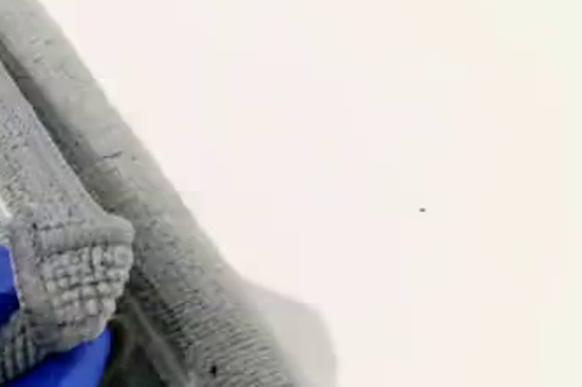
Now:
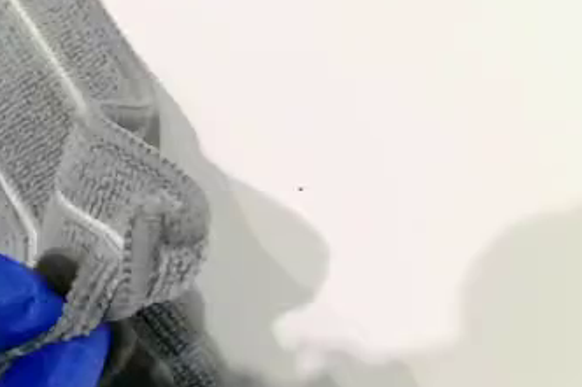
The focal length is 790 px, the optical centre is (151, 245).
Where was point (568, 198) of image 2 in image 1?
out of view
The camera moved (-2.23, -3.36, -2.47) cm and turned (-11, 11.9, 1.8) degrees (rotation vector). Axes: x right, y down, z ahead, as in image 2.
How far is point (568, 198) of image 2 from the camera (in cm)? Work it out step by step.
Same point in image 1: out of view, so can't triangulate
Estimated depth: about 14.5 cm
